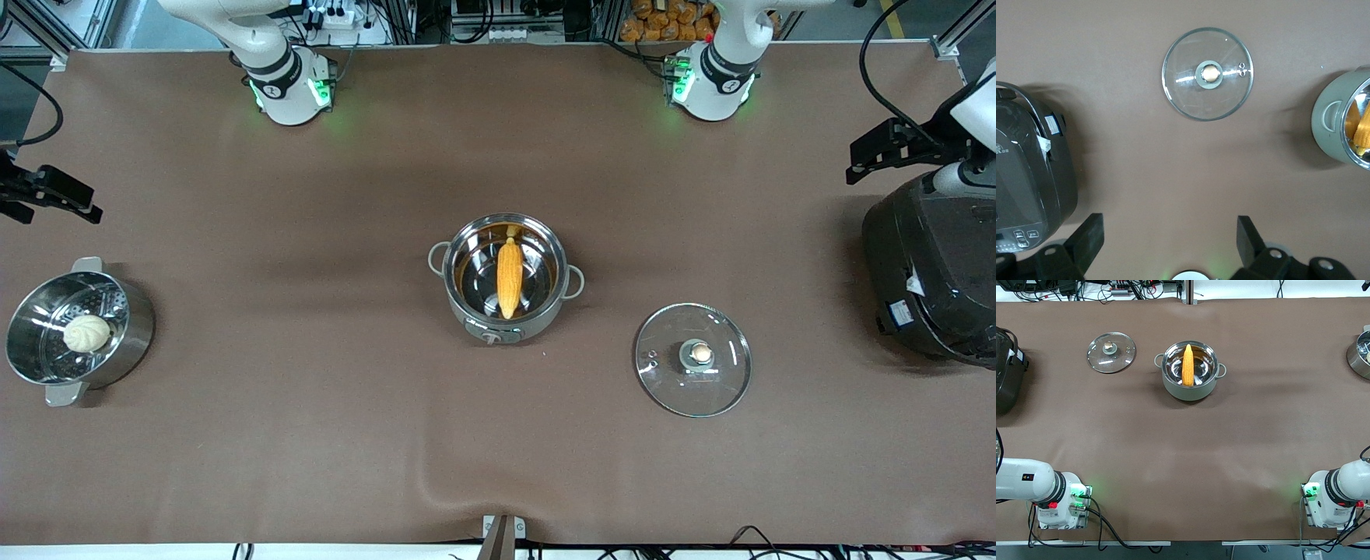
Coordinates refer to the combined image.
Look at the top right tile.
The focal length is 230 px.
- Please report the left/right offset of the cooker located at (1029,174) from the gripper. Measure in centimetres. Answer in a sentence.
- The lateral offset of the cooker located at (1029,174) from the gripper fingertips is 30.5 centimetres left.
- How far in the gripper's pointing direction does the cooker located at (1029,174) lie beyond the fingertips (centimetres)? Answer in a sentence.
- The along-axis distance from the fingertips to the cooker located at (1029,174) works out to 28.7 centimetres.
